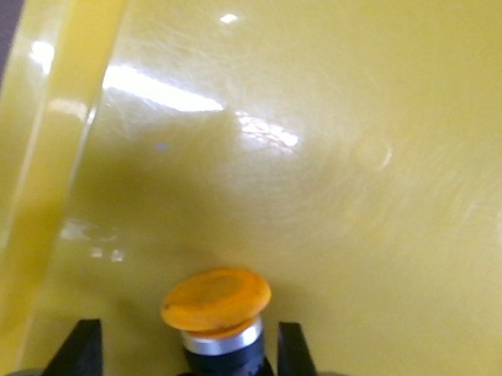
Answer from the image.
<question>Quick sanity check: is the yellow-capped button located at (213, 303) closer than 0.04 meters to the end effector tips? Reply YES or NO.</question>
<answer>YES</answer>
